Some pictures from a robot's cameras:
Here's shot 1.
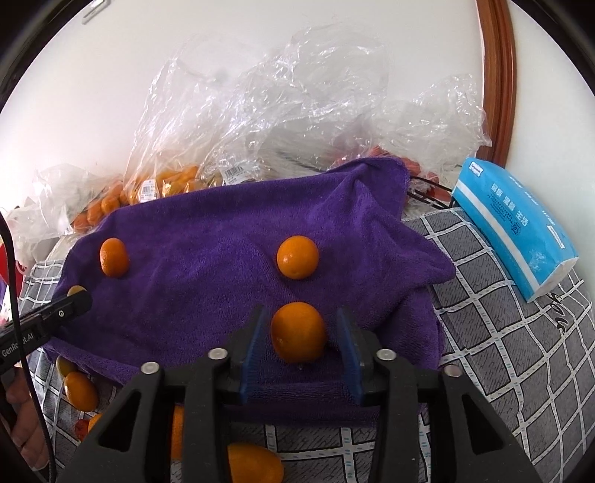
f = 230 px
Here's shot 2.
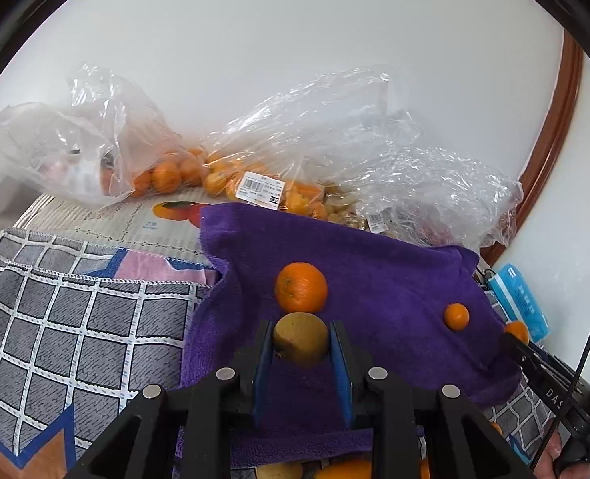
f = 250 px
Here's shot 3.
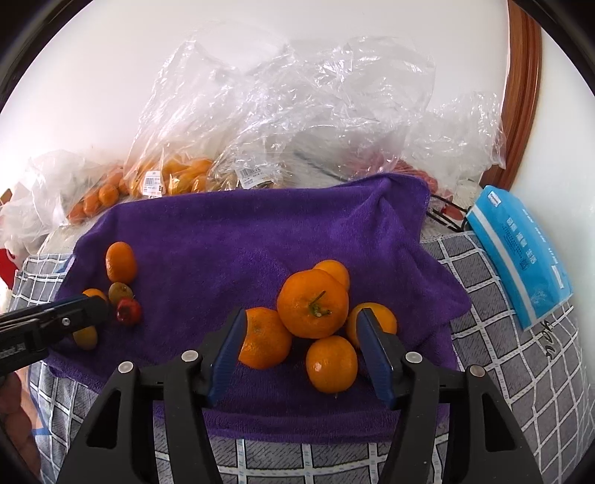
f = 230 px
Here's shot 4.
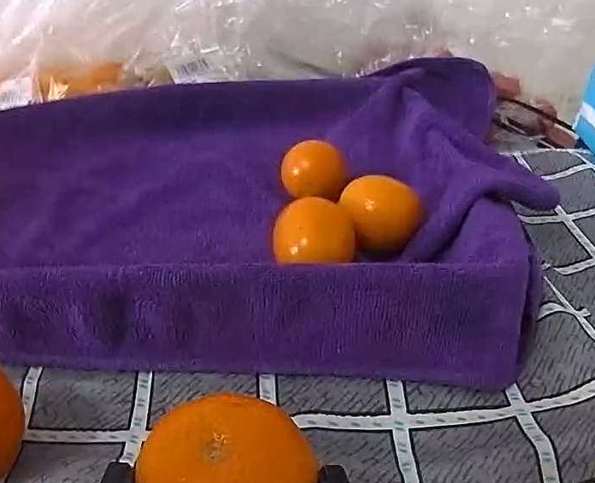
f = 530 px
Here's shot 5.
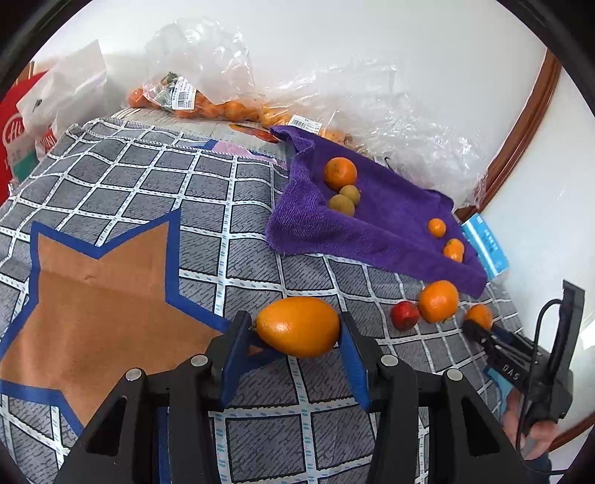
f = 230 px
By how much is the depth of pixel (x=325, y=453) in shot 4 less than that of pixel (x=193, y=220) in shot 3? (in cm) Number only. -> 8.7
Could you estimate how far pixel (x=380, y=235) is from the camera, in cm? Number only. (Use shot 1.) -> 15.9
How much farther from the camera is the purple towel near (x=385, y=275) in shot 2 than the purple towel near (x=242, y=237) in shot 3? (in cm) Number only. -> 4.9
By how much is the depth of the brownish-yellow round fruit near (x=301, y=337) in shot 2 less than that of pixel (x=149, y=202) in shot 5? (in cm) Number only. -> 4.6
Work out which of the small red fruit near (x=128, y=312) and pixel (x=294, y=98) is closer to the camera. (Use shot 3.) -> small red fruit near (x=128, y=312)
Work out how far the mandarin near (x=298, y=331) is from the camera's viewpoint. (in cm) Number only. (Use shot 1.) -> 11.4
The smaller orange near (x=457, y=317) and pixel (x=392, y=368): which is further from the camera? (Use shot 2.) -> smaller orange near (x=457, y=317)
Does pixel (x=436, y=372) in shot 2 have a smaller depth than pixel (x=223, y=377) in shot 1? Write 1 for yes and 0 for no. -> 0
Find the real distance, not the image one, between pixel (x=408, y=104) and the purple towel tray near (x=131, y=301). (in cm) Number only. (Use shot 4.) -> 20.5
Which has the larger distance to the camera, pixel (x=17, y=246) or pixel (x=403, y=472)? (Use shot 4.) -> pixel (x=17, y=246)
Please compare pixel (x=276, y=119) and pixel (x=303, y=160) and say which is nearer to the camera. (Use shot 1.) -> pixel (x=276, y=119)
